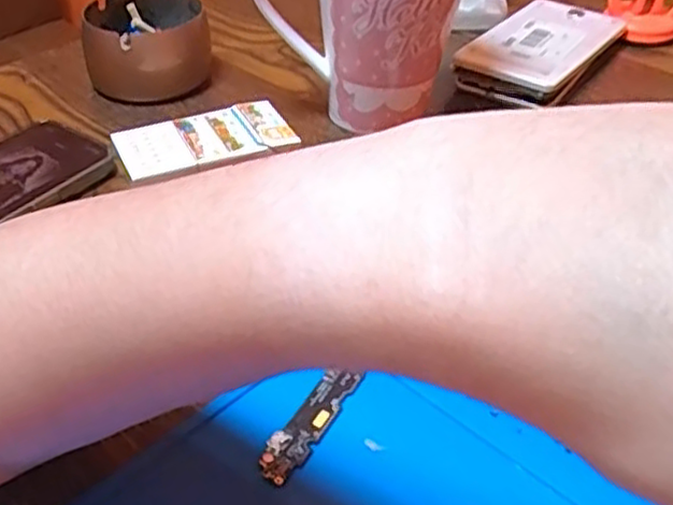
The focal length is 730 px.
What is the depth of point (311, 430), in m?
0.289
